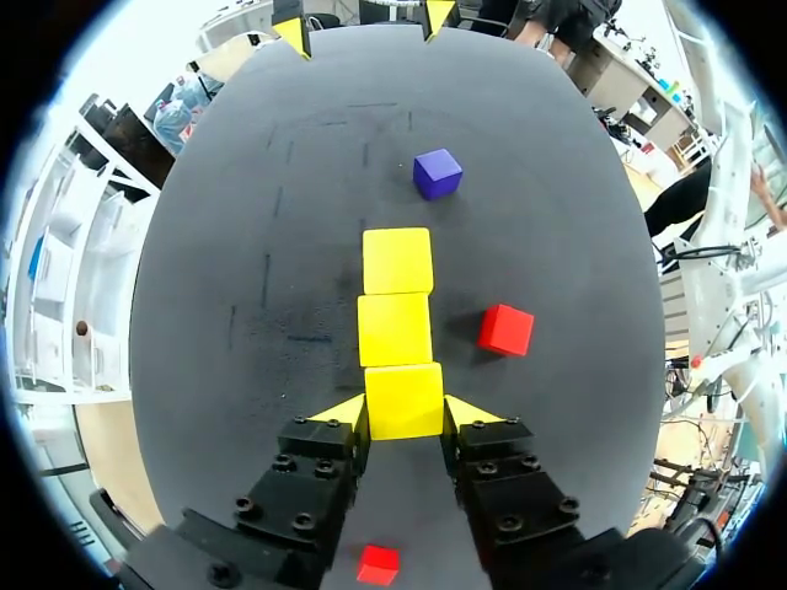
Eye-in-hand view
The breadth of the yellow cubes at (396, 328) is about 2.9 centimetres.
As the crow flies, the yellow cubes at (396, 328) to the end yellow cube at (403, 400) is 2.9 centimetres.
